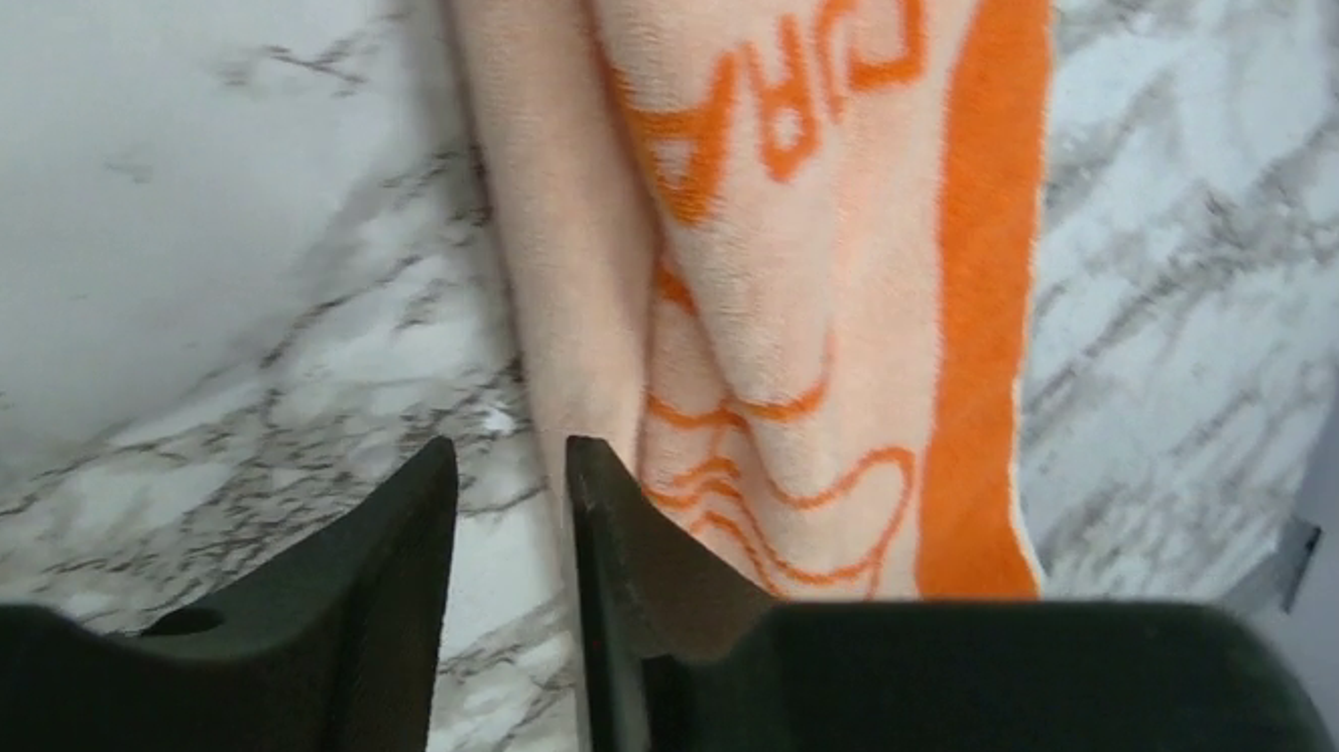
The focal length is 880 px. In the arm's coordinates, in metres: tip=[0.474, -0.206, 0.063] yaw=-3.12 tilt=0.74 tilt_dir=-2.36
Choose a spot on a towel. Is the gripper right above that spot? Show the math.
Towel: pixel (755, 17)
Where the gripper would land: (404, 371)
Offset right in the image ≈ 0.051 m
Offset up in the image ≈ 0.069 m
Image right, in the arm's axes = (cos(yaw), sin(yaw)) = (cos(-3.12), sin(-3.12)) = (-1.000, -0.022)
Image up, in the arm's axes = (-sin(yaw), cos(yaw)) = (0.022, -1.000)
Move = offset right × image right + offset up × image up = 0.051 × (-1.000, -0.022) + 0.069 × (0.022, -1.000) = (-0.049, -0.070) m
Goal = tip + move = (0.474, -0.206) + (-0.049, -0.070) = (0.425, -0.276) m
Distance to move = √((-0.049)² + (-0.070)²) = 0.085 m
Lined up (within 0.02 m)? 0.085 ≥ 0.02, so no
